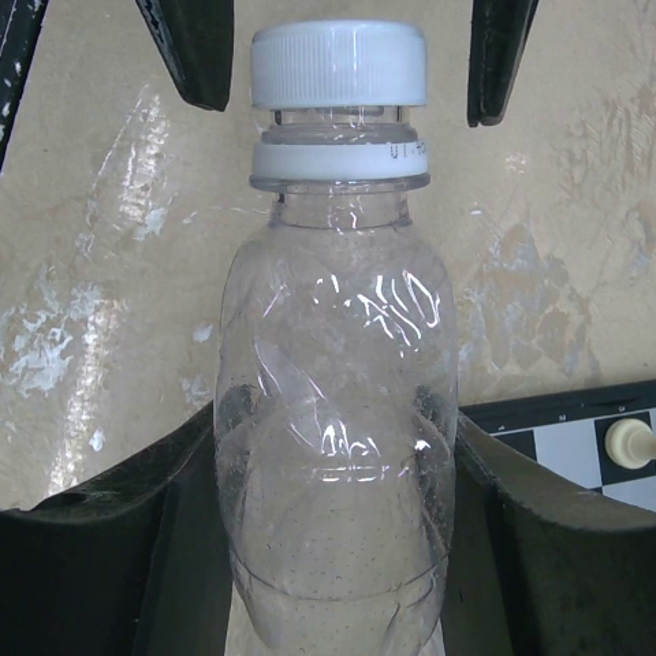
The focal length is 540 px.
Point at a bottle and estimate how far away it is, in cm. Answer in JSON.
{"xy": [338, 395], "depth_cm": 8.6}
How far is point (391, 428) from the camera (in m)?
0.089
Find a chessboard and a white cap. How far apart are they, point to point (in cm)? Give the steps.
Chessboard: pixel (561, 429), depth ≈ 27.8 cm
White cap: pixel (317, 62), depth ≈ 7.9 cm
Gap in the image plane ≈ 14.8 cm
Depth gap = 27.8 − 7.9 = 19.9 cm
Straight-line distance = √(gap in the image plane² + depth gap²) = √(14.8² + 19.9²) = 24.8 cm
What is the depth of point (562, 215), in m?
0.311
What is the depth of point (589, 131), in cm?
31.8
